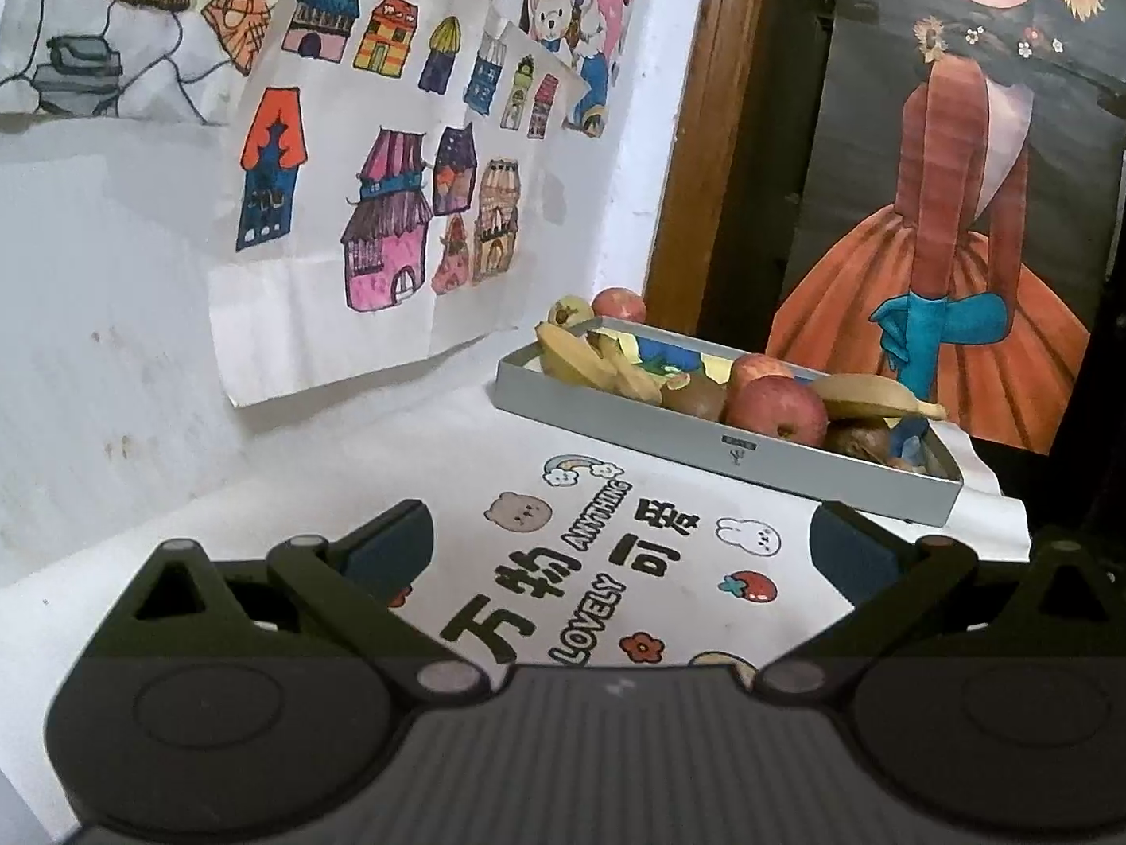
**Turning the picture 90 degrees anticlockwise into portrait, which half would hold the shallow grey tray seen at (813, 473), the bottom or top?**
top

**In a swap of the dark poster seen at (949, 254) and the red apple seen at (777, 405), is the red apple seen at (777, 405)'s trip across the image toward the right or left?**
right

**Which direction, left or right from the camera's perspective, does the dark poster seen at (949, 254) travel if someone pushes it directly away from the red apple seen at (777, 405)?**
right

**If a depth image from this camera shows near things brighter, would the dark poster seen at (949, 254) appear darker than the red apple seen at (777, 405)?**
yes

